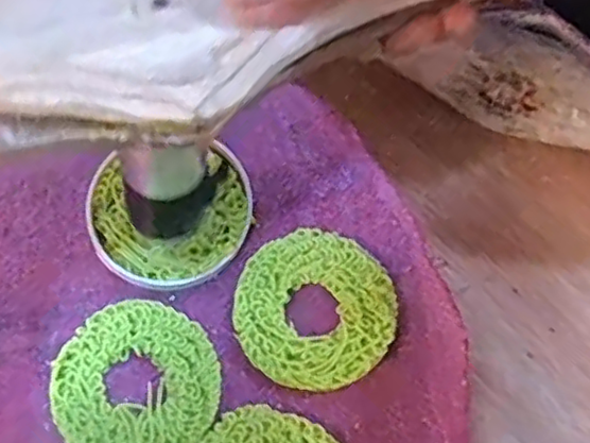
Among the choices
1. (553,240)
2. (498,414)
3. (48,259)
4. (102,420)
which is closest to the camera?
(102,420)

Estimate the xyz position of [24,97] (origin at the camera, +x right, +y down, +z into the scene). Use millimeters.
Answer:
(-76, -35, 194)

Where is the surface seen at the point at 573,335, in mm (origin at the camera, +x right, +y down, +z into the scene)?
(163, 67, 425)

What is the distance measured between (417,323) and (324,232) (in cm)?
6.6

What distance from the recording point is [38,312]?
34.8 centimetres

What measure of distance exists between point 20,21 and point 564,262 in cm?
35.7

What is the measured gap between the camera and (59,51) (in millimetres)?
194

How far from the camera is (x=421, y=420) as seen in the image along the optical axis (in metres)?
0.331

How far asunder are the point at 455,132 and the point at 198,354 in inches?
9.67

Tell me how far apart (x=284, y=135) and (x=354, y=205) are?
5.6 centimetres

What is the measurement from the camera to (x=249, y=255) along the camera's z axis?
0.365 meters

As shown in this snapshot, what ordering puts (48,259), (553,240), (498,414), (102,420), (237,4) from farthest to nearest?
(553,240)
(498,414)
(48,259)
(102,420)
(237,4)

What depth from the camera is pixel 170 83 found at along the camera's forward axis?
202 mm

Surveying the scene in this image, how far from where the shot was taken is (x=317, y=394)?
336mm

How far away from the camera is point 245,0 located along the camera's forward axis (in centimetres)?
20.3

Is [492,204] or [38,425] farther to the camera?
[492,204]

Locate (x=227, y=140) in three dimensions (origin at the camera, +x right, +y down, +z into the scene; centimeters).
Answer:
(-3.8, -4.5, 38.9)

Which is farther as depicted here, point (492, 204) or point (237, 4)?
point (492, 204)

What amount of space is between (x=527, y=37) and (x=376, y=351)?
215 mm

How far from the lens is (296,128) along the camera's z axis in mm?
394

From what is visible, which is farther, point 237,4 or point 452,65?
point 452,65

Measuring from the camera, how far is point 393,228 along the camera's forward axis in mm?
370

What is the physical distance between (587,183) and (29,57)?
0.381m
